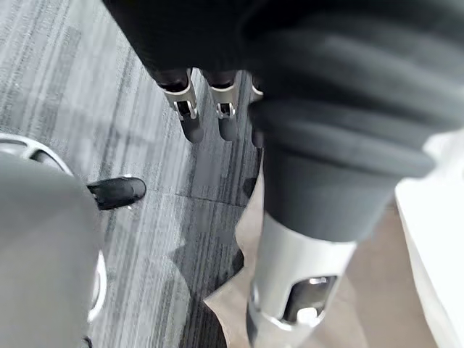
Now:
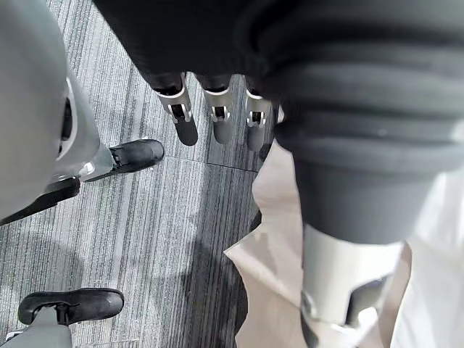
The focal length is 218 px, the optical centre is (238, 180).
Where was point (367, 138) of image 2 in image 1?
on the gripper
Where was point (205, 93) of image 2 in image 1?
moved
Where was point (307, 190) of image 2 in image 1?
on the gripper
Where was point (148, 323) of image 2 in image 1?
out of view
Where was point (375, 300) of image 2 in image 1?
on the gripper
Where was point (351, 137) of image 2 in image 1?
on the gripper
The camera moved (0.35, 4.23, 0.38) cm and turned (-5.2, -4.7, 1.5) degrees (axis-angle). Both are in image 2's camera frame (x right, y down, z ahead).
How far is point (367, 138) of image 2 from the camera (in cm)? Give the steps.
Match in image 1: it moves with the camera, so can't triangulate
Estimated depth ≈ 4.8 cm
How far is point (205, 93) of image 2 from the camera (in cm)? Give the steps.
Match in image 1: it moved, so can't triangulate
Estimated depth ≈ 15.2 cm
